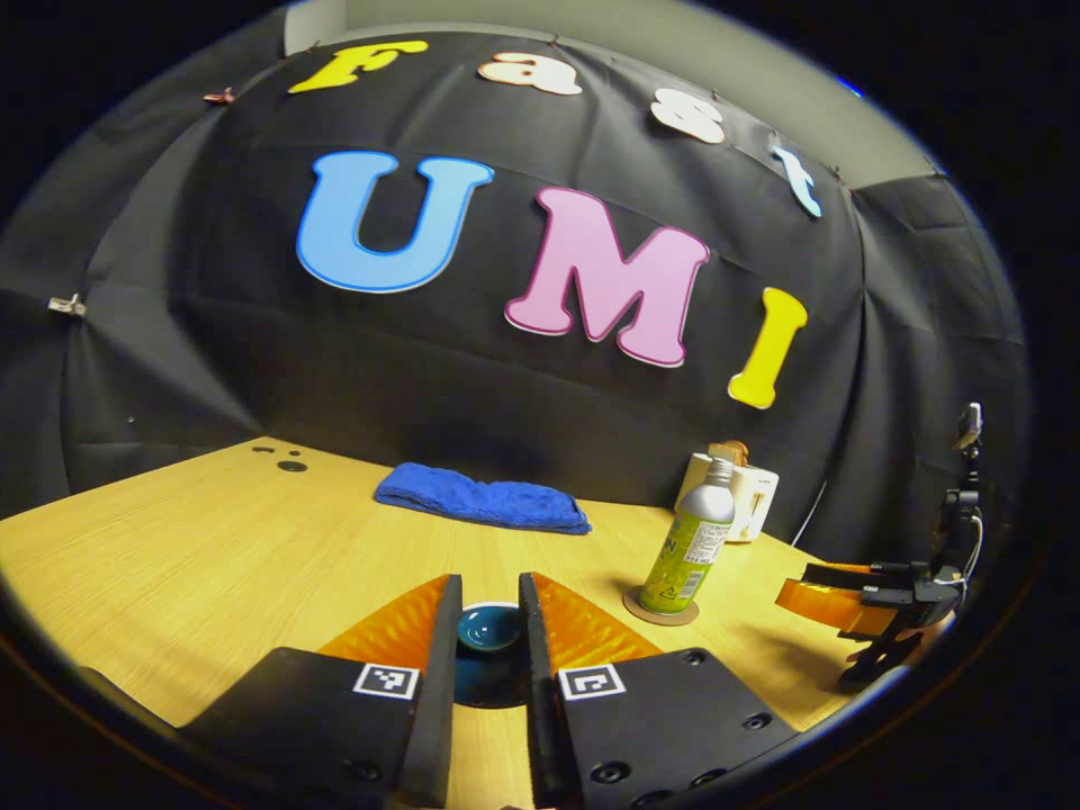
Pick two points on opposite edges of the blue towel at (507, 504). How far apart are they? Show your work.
Real size ≈ 33.6 cm
Endpoints: (380, 482), (587, 518)
Apparent size = √((587 − 380)² + (518 − 482)²) = 210 px
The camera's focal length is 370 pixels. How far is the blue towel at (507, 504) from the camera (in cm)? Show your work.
Distance = focal length × real size ÷ apparent size = 370 × 33.6 ÷ 210 = 59.2 cm
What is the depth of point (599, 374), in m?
0.676
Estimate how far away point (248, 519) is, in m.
0.336
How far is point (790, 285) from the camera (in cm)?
64.7
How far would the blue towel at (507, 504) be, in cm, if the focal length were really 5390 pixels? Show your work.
Distance = focal length × real size ÷ apparent size = 5390 × 33.6 ÷ 210 = 862.4 cm
